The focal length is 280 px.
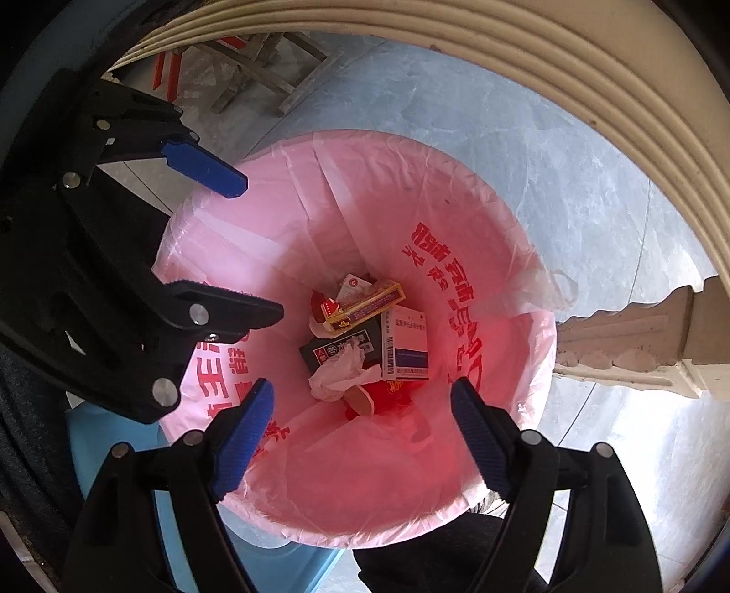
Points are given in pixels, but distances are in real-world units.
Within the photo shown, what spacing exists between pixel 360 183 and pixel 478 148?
1.247 feet

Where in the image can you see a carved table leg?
(639,347)

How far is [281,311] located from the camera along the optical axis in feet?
0.381

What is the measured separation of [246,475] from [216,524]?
14.0cm

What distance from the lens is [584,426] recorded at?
33.0 cm

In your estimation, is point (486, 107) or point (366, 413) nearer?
point (366, 413)

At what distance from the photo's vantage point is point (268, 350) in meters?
0.288

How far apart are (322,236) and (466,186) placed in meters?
0.160

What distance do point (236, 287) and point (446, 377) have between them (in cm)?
21.4

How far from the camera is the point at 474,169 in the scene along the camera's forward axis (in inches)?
16.46

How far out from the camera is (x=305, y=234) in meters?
0.255

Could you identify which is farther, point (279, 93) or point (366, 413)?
point (279, 93)

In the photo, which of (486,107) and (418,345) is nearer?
(418,345)

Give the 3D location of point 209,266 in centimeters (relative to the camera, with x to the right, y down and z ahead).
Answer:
(-12.0, -3.3, 19.6)

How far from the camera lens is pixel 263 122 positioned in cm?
50.4

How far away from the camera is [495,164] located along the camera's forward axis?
414mm

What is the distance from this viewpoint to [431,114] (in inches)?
17.53

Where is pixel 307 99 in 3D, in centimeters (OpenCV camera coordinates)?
(-12.1, -46.8, 49.4)
